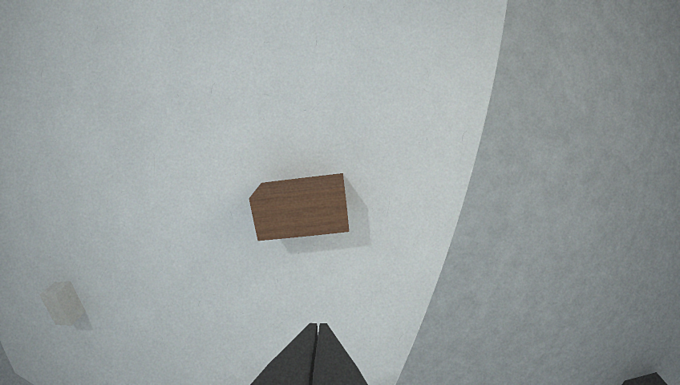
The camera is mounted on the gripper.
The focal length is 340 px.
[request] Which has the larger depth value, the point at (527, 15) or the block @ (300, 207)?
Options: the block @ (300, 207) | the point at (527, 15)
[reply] the point at (527, 15)
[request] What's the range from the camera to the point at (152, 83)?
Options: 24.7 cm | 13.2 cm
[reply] 24.7 cm
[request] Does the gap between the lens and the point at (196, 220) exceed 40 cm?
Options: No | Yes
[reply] No
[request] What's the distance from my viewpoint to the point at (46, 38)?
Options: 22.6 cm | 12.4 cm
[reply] 22.6 cm
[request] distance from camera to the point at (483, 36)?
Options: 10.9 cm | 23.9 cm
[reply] 23.9 cm
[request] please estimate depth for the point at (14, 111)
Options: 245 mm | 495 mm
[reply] 245 mm
